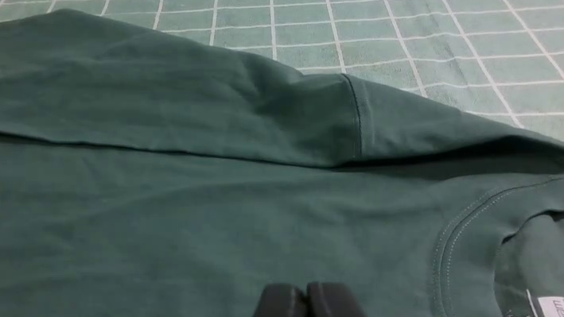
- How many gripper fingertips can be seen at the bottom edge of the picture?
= There are two fingertips.
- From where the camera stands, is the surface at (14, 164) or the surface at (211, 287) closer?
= surface at (211, 287)
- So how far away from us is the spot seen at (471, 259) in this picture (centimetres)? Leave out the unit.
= 34.5
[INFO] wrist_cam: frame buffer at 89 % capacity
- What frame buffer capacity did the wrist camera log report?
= The log reported the frame buffer at 89 % capacity.
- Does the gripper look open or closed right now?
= Closed, or nearly so
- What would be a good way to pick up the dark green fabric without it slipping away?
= Pinch a raised fold gently
